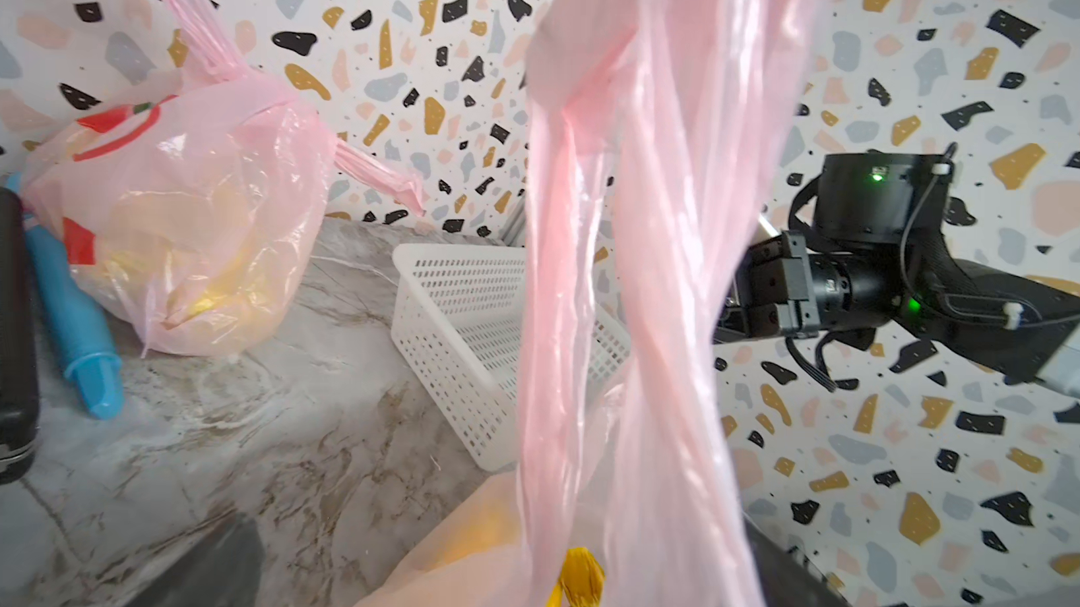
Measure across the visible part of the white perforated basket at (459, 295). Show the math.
Physical span ≈ 21.6 cm
Opposite edges: (454, 429), (459, 245)
Apparent span = √((459 - 454)² + (429 - 245)²) = 184 px
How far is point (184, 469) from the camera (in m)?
0.309
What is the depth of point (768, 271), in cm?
30.5
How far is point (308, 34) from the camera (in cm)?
51.6
